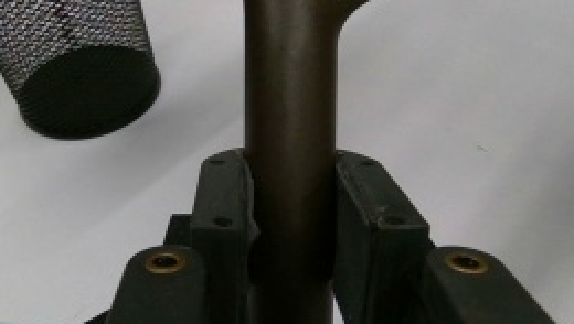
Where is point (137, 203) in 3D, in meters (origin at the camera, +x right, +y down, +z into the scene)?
(-0.071, 0.020, 0.224)

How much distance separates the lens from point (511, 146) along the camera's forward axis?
25.0 centimetres

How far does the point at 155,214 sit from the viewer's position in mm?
219

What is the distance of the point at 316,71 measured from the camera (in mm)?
85

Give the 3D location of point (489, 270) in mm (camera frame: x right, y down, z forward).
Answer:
(30, 16, 72)

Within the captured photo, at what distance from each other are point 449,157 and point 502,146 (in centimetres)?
2.9

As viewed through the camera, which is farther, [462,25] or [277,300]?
[462,25]

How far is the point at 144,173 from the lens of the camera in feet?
0.780

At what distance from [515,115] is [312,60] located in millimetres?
215

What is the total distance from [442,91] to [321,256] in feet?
0.698

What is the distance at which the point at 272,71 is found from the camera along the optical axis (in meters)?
0.084

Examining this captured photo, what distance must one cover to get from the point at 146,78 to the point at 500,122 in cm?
19.2

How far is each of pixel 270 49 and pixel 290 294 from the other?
0.148ft

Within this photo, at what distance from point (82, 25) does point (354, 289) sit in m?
0.189

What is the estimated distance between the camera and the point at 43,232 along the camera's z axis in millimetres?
212

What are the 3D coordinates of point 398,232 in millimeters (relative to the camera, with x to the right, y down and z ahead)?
(18, 11, 77)

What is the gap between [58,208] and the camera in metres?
0.222

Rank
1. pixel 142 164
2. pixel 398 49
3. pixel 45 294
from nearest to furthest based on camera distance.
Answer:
pixel 45 294 → pixel 142 164 → pixel 398 49

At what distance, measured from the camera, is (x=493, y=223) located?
0.216m

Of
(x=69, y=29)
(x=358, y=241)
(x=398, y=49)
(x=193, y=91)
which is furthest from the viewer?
(x=398, y=49)

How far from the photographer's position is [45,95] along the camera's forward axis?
9.31 inches

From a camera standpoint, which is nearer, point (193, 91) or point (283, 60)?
point (283, 60)
